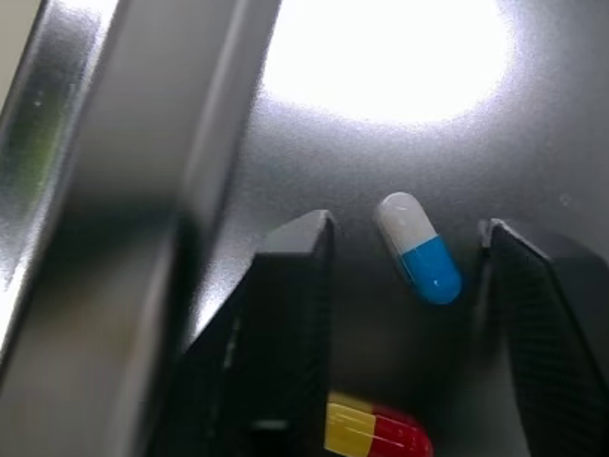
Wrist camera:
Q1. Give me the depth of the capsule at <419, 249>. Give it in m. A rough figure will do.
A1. From where the picture was taken, the capsule at <419, 249> is about 0.11 m away.

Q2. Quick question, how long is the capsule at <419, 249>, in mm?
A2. Tip to tip, the capsule at <419, 249> measures about 22 mm.

